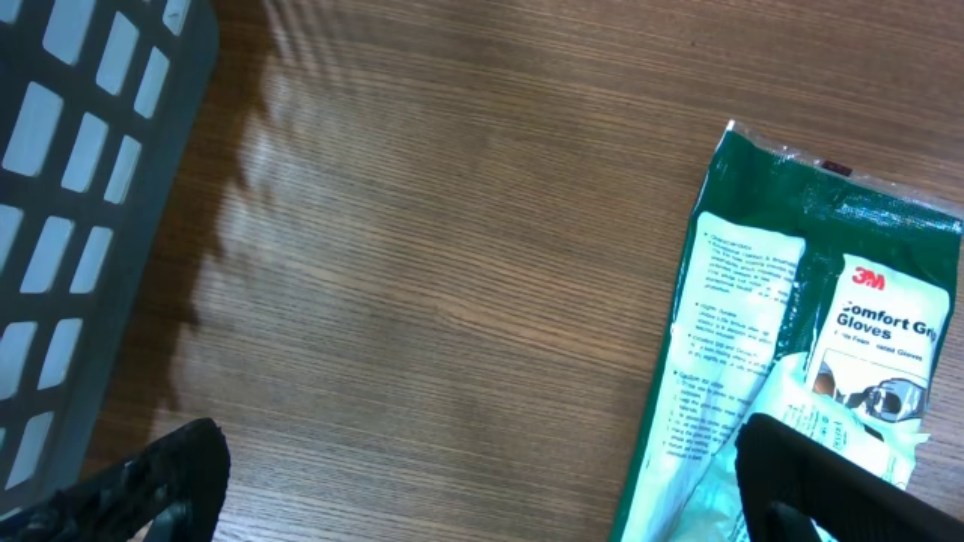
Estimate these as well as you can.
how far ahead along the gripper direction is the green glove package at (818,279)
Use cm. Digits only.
13.7

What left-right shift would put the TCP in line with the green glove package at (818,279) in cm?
right: 16.2

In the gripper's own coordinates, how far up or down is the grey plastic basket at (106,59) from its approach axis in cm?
up: 6.5

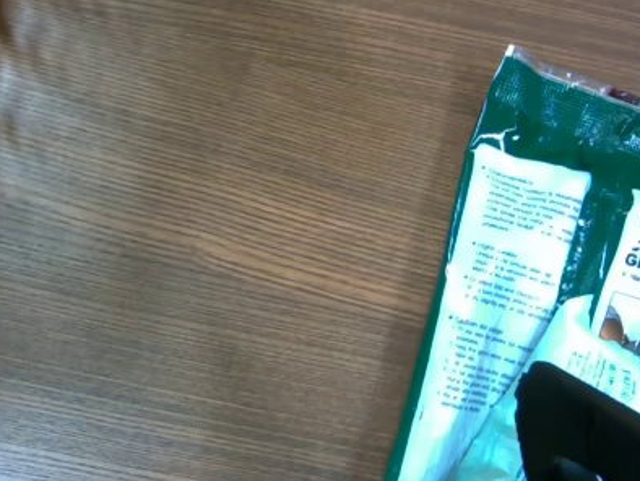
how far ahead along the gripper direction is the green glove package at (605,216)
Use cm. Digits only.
13.6

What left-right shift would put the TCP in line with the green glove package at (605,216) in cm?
right: 16.0

